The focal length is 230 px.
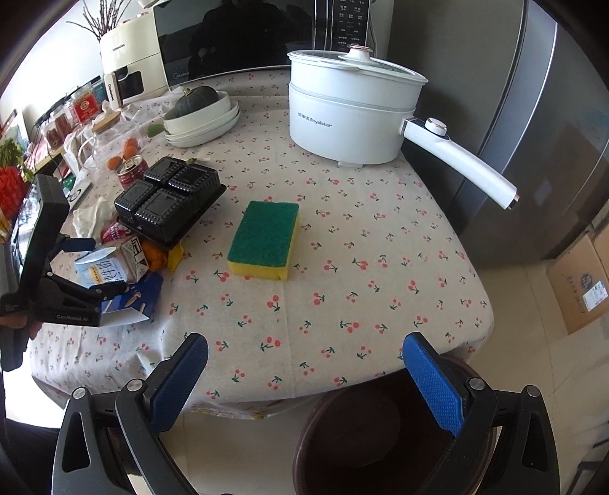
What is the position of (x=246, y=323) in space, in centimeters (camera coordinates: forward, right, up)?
(21.2, -5.6, -5.2)

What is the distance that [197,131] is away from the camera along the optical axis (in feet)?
1.16

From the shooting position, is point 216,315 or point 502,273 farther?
point 502,273

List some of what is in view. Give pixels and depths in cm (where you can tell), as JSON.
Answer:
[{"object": "brown bin", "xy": [381, 430], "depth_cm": 36.1}, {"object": "green-and-yellow sponge", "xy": [267, 240], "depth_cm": 23.1}, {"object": "microwave", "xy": [244, 38]}, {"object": "table", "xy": [343, 297], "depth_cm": 23.3}, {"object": "white cooking pot", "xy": [350, 114], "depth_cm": 27.5}]

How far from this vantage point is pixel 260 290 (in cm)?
23.4

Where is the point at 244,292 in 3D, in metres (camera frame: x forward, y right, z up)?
(0.232, -0.062, -0.025)

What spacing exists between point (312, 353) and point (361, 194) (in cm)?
23.3

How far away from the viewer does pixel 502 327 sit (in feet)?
1.67

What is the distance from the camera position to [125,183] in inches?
9.73

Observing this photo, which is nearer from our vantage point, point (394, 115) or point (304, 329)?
point (304, 329)

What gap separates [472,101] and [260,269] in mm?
477

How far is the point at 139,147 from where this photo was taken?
0.41m

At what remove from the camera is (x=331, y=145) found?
327mm

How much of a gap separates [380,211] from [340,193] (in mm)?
63

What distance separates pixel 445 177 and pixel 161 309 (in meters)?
0.57

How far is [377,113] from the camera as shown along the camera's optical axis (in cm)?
26.8

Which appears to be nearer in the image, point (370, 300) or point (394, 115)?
point (370, 300)

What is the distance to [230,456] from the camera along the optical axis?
1.223 feet
